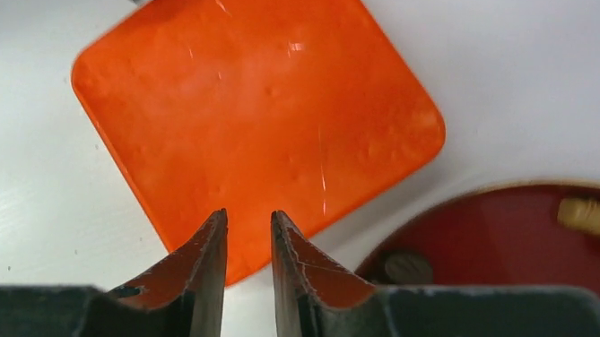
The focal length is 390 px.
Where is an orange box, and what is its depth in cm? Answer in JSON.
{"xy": [260, 108], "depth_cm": 23.9}
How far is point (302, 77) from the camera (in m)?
0.235
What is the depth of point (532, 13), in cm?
27.3
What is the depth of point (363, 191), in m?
0.227
